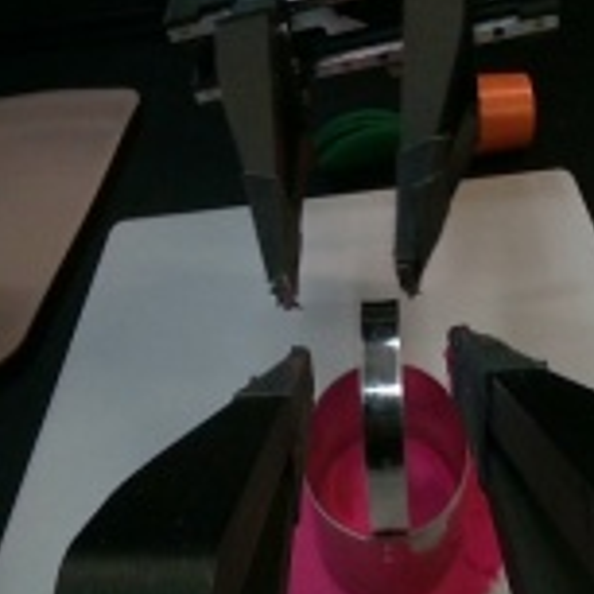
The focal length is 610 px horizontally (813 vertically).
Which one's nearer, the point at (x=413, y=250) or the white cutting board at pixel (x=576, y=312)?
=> The point at (x=413, y=250) is closer.
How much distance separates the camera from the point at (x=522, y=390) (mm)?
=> Depth: 103 mm.
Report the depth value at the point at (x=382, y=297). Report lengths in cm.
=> Depth: 29.3 cm.
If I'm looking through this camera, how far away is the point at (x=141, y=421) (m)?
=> The point at (x=141, y=421) sits about 0.274 m away.
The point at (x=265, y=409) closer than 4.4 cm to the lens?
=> No.
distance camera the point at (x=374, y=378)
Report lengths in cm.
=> Maybe 16.0 cm.
